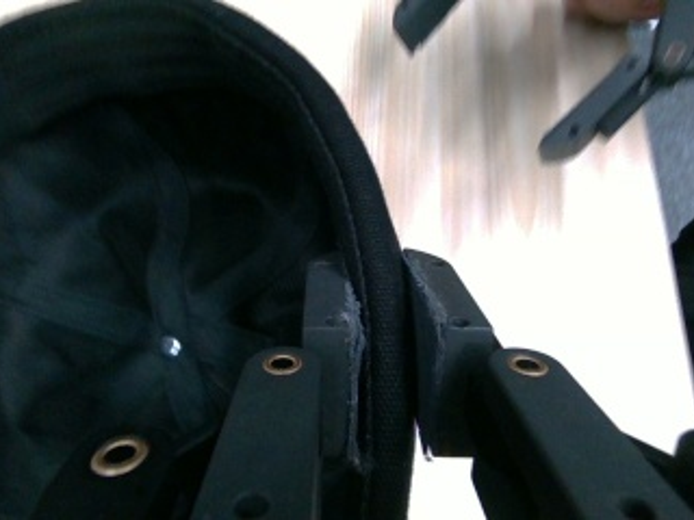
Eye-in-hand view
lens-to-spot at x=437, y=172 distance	227 millimeters.
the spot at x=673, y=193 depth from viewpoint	1042 millimeters.
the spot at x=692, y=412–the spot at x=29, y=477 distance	265 millimeters.
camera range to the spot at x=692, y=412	196 millimeters.
